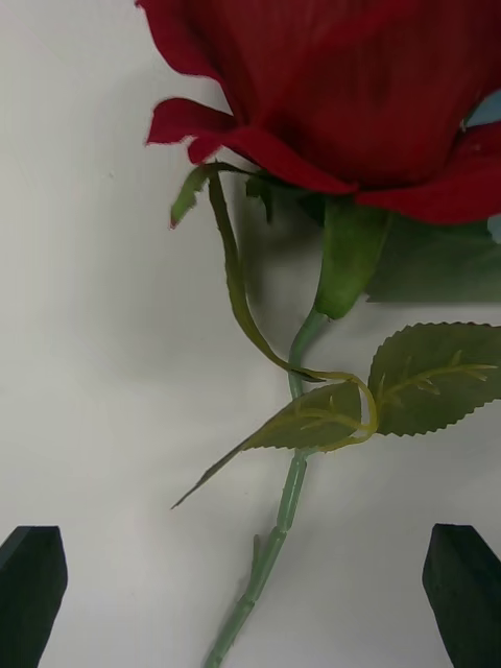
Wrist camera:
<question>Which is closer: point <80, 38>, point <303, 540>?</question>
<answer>point <80, 38></answer>
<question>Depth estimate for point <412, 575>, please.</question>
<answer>15.5 cm</answer>
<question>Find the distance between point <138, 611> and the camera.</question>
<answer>16.4 cm</answer>
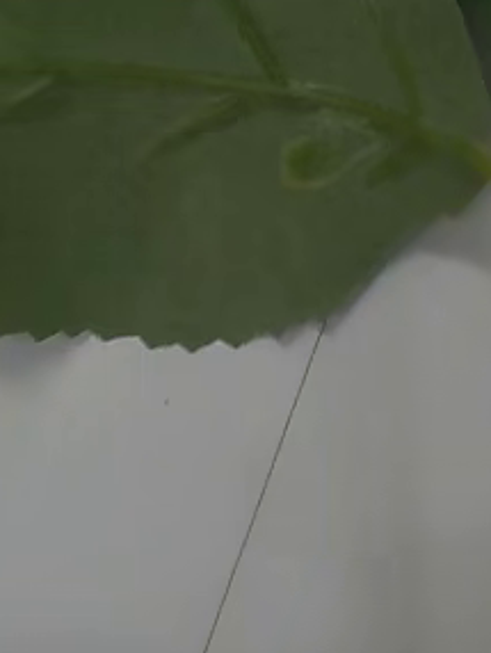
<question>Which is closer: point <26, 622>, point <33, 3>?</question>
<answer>point <33, 3></answer>
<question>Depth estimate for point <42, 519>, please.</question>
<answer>15.3 cm</answer>
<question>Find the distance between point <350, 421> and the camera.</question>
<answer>13.9 cm</answer>
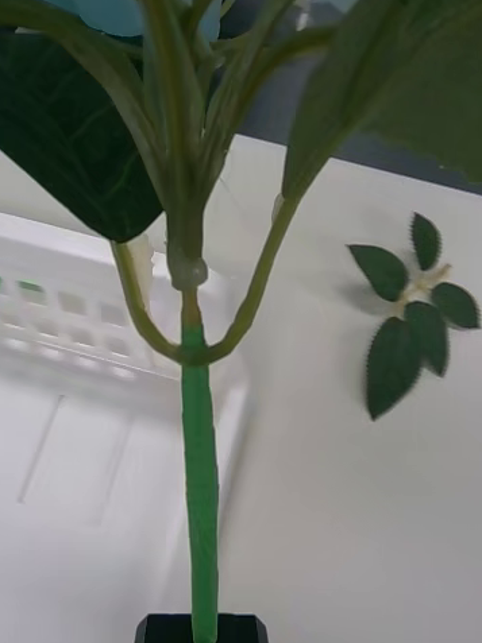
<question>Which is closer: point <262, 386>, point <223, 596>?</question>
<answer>point <223, 596></answer>
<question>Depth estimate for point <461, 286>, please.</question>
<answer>42.6 cm</answer>
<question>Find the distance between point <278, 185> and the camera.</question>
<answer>44.8 cm</answer>
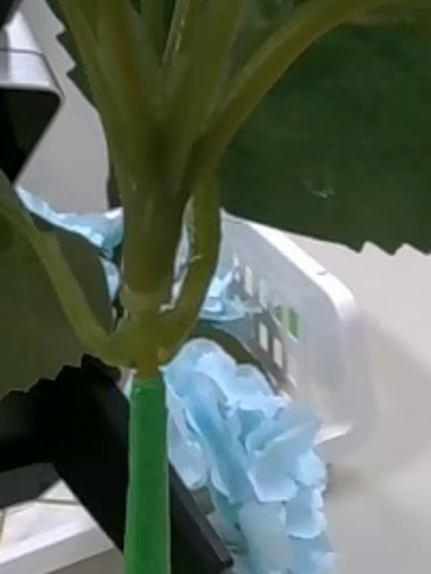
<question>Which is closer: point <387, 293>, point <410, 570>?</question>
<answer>point <410, 570></answer>
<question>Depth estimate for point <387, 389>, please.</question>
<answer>64.4 cm</answer>
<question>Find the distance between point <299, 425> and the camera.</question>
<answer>48.2 cm</answer>
